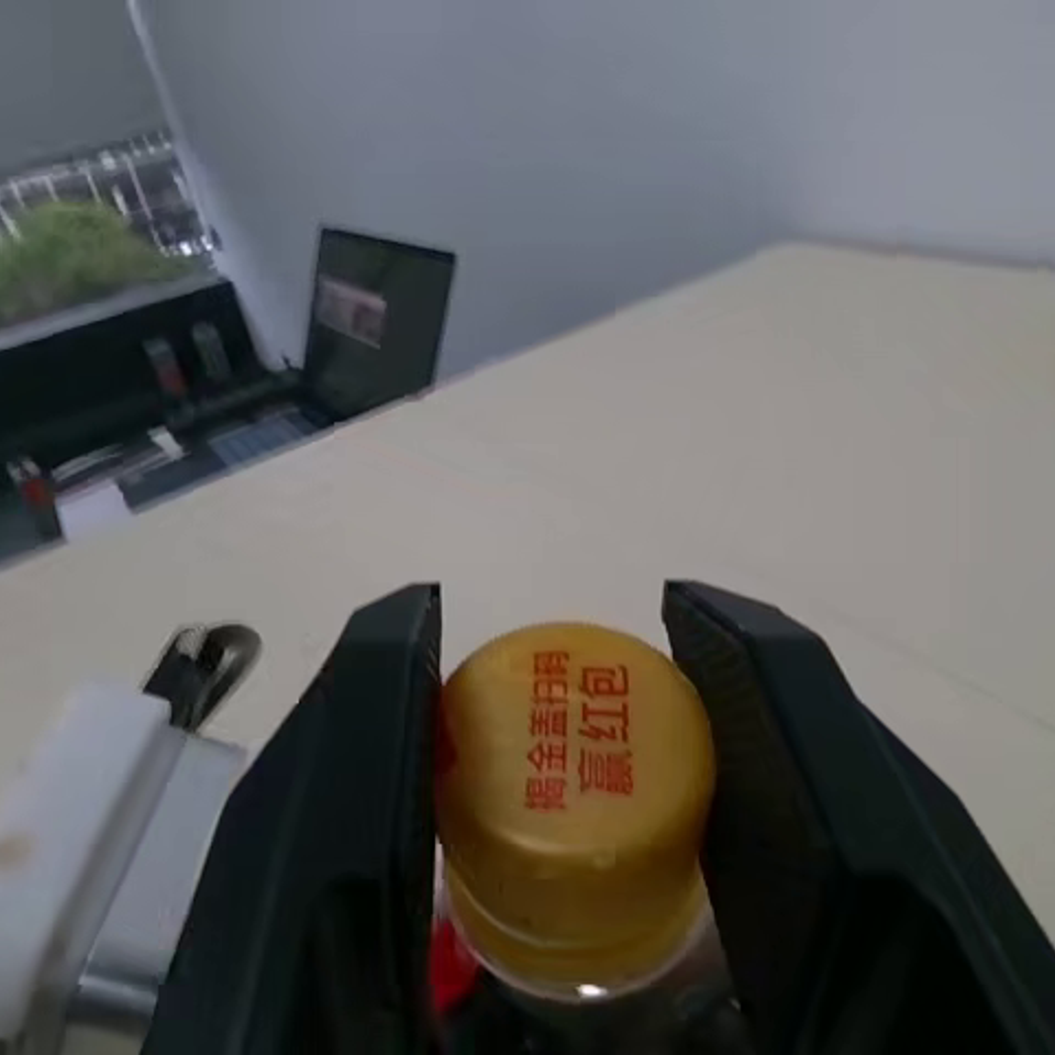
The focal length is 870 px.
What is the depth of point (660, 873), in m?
0.074
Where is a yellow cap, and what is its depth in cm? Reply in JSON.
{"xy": [574, 781], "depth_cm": 7.6}
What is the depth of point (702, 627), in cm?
8.8
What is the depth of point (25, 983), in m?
0.098
